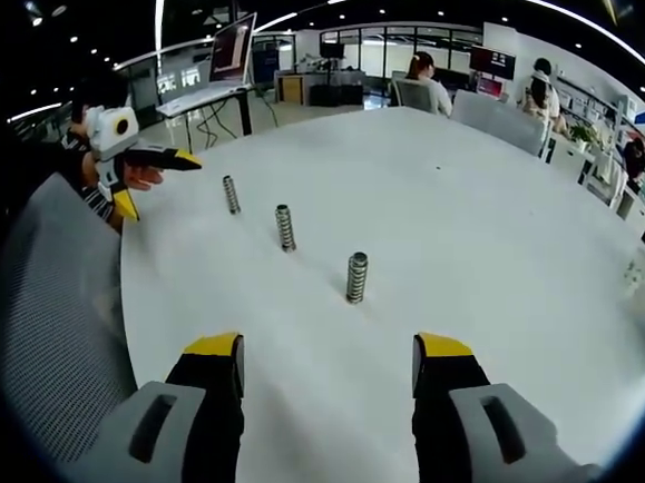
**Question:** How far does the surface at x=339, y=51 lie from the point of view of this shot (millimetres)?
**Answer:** 3604 mm

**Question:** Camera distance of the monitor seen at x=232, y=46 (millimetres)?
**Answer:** 544 mm

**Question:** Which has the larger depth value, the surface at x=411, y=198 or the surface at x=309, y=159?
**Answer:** The surface at x=309, y=159

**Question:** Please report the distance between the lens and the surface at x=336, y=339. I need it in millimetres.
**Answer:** 190 mm

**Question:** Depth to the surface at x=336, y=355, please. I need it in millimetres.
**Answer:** 179 mm

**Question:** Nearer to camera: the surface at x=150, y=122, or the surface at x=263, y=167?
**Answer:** The surface at x=263, y=167

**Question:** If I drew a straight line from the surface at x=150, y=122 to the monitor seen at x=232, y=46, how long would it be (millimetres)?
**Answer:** 5119 mm

